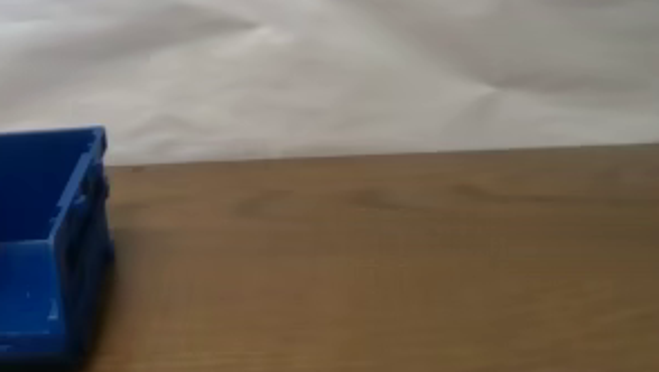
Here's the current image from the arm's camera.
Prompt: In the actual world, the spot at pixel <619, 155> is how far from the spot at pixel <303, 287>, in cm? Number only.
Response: 31.5

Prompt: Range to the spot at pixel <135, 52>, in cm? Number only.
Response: 55.5

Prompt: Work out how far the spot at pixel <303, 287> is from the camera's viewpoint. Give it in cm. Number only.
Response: 44.2

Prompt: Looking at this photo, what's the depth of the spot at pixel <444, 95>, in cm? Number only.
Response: 60.4

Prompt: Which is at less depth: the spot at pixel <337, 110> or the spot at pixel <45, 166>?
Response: spot at pixel <45, 166>

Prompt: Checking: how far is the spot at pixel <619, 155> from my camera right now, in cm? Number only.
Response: 62.5

